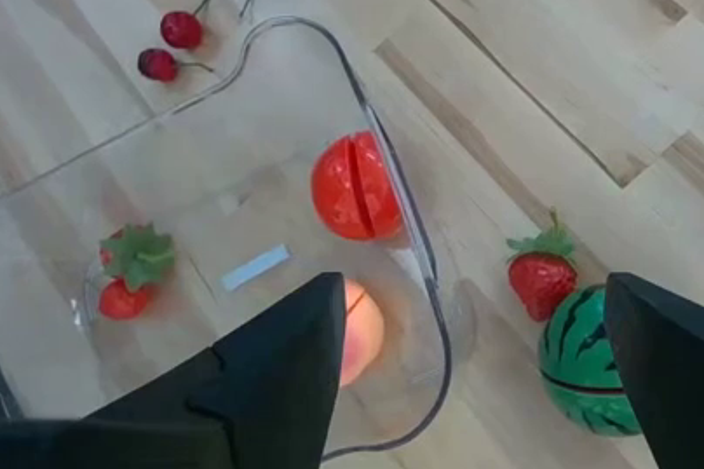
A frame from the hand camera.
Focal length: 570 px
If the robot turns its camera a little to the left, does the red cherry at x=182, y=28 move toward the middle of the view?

yes

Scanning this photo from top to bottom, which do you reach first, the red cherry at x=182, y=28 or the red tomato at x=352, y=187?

the red cherry

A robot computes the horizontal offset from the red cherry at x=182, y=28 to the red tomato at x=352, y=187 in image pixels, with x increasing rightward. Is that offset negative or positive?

positive

